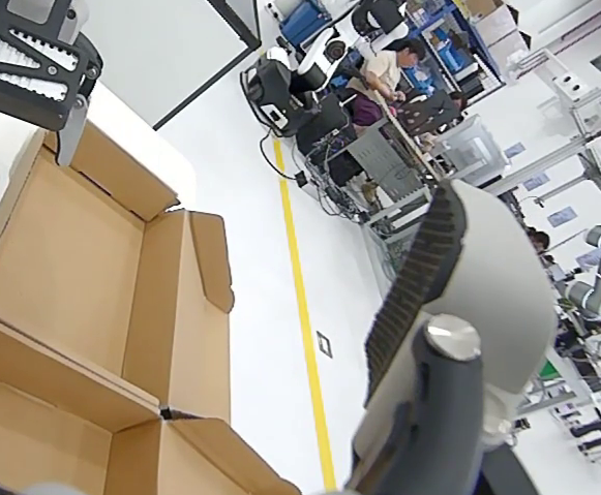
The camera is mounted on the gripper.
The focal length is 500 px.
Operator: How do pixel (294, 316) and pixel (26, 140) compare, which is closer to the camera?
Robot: pixel (26, 140)
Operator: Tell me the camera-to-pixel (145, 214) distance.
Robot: around 0.70 m
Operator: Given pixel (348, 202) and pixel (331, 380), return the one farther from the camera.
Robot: pixel (348, 202)
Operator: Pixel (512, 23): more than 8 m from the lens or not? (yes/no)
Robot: no
